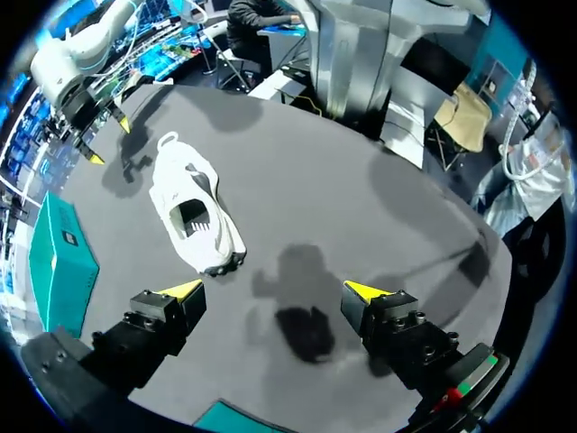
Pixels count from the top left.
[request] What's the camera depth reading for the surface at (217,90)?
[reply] 46.4 cm
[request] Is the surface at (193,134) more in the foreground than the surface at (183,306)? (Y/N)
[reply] N
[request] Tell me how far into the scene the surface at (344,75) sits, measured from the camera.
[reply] 49.1 cm
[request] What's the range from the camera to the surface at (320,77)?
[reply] 59.9 cm
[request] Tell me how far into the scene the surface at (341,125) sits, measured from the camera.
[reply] 39.0 cm
